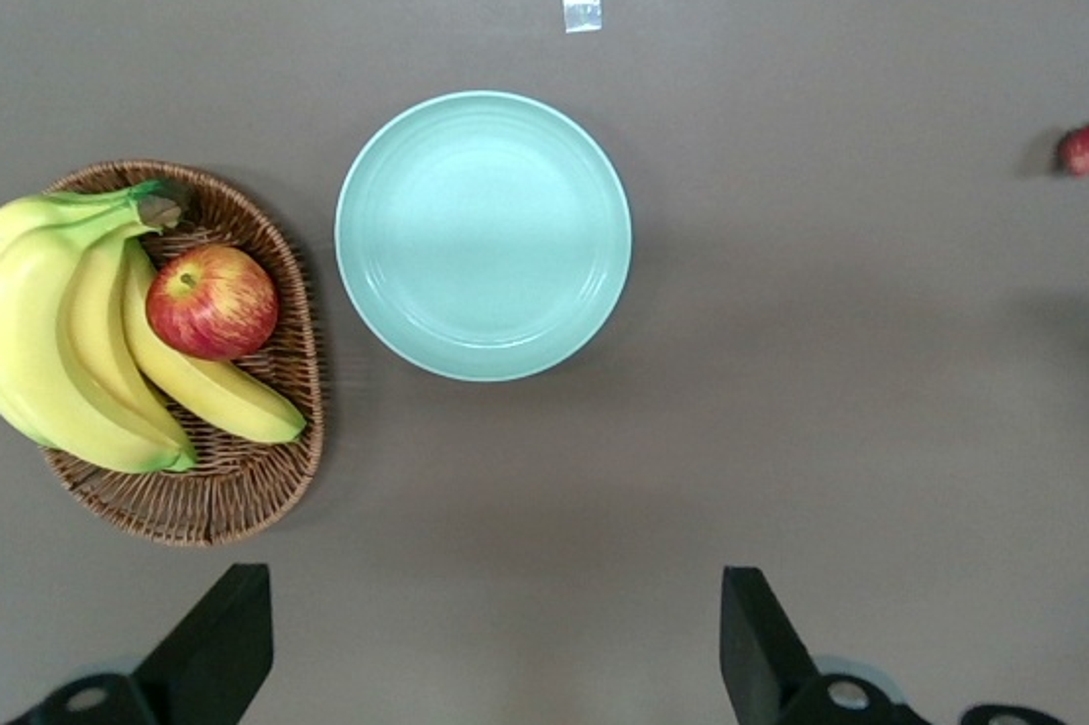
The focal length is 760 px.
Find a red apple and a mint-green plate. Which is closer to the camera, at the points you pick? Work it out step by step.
Red apple: at (211, 297), depth ≈ 46.8 cm
Mint-green plate: at (482, 217), depth ≈ 52.7 cm
Compare the depths: 46.8 < 52.7
Closer: red apple
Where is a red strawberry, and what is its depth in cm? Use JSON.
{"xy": [1088, 148], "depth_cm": 50.0}
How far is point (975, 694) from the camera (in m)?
0.631
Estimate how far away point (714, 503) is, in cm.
58.8
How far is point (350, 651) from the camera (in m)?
0.619
